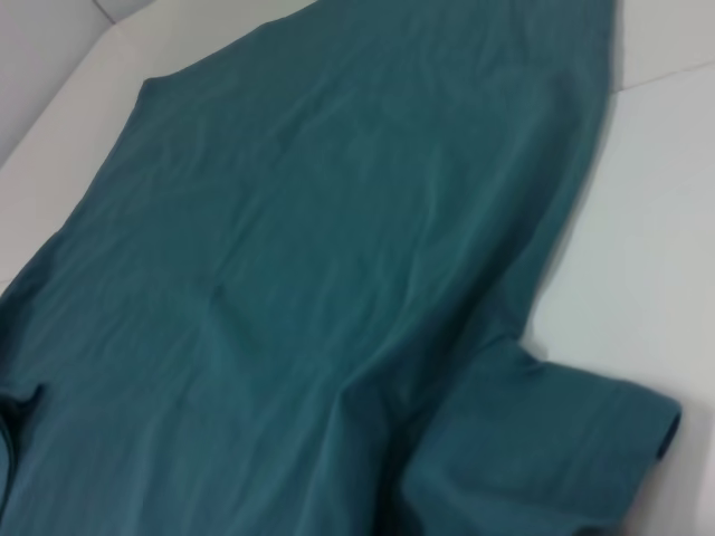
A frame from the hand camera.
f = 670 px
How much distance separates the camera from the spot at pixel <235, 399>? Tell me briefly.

Close to 357 millimetres.

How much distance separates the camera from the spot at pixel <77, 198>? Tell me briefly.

Close to 699 millimetres.

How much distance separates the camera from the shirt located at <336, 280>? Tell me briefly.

Close to 376 millimetres.

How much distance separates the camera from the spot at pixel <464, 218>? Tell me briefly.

Close to 349 millimetres.

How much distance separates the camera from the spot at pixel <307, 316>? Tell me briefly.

Close to 369 millimetres.

